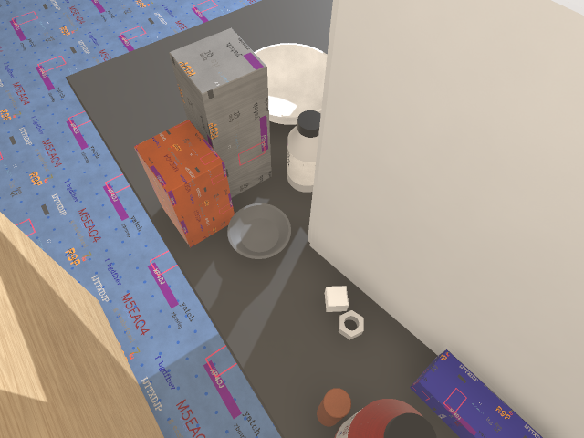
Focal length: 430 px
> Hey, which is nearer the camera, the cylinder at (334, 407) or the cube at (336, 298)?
cylinder
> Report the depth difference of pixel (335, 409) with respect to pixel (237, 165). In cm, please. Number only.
-15.9
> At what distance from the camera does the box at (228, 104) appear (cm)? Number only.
42.7
